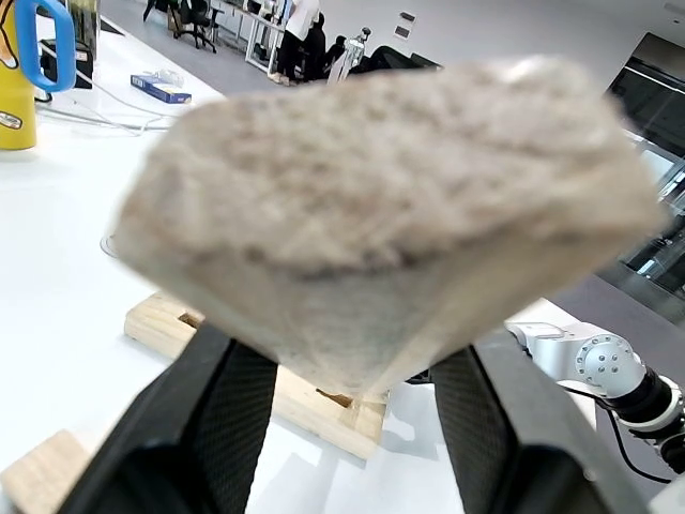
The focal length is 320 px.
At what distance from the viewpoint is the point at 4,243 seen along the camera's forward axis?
30.5cm

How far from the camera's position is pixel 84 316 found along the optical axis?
281mm

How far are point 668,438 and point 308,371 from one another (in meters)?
0.45

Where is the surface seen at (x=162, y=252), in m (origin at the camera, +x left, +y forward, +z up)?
(0.024, 0.042, 0.004)

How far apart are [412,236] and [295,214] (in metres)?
0.01

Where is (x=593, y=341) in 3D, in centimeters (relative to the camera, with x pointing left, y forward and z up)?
(-24.5, 32.5, -6.1)

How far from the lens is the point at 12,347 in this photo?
0.783ft

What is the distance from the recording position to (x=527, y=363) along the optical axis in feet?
0.21

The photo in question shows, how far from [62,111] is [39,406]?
559 millimetres

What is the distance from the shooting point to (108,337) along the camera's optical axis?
0.901ft

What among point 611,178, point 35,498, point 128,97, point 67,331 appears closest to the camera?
point 611,178

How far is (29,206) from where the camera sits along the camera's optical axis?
354 millimetres

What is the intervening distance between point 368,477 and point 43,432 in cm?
23.4

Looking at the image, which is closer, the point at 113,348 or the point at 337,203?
the point at 337,203

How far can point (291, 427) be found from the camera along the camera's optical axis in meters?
0.28

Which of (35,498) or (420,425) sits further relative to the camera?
(420,425)

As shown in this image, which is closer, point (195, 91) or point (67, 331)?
point (67, 331)

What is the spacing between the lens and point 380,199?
1.58 inches

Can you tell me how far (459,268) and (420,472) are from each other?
0.31 m

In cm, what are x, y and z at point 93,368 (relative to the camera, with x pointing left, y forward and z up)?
(19.7, 25.1, -6.8)

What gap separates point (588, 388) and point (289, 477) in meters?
0.32

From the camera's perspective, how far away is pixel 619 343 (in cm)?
32.6

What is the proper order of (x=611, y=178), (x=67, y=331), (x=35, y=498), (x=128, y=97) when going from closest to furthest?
(x=611, y=178), (x=35, y=498), (x=67, y=331), (x=128, y=97)
